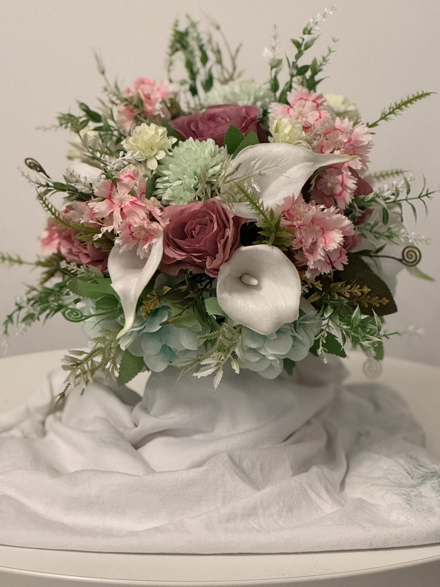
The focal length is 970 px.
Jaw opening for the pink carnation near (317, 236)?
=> 7.2 cm
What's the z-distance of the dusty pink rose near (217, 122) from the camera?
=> 93.7 cm
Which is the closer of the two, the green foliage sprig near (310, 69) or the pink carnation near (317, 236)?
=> the pink carnation
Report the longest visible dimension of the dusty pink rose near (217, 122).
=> 8.2 cm
